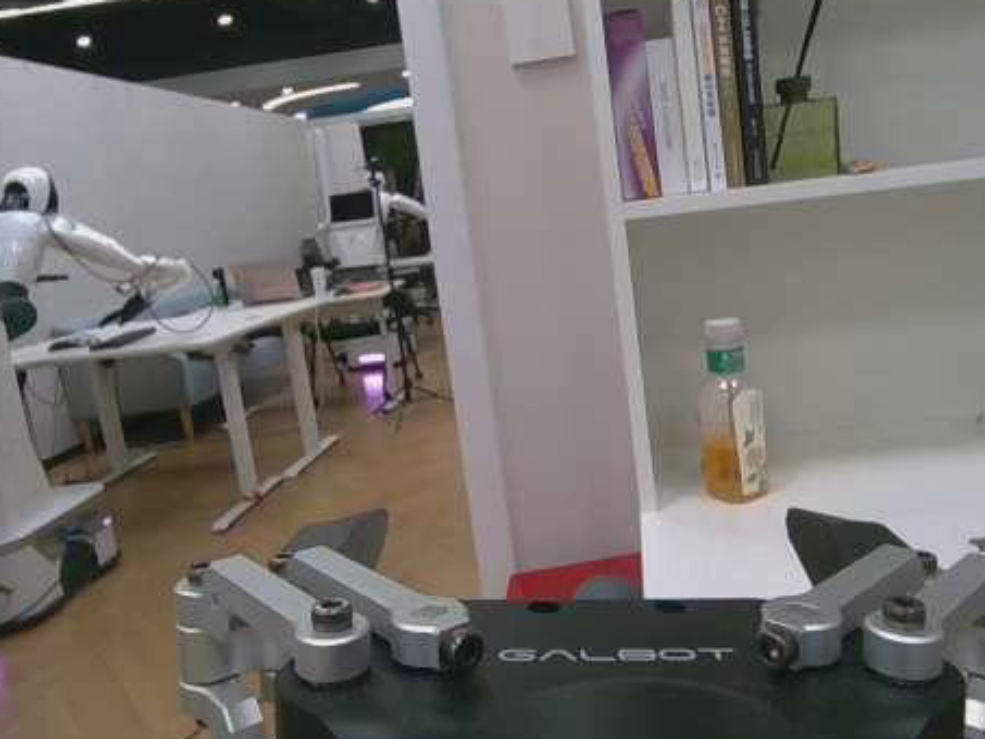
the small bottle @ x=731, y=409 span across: 6.6 centimeters
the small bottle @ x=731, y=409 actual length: 20.3 centimeters
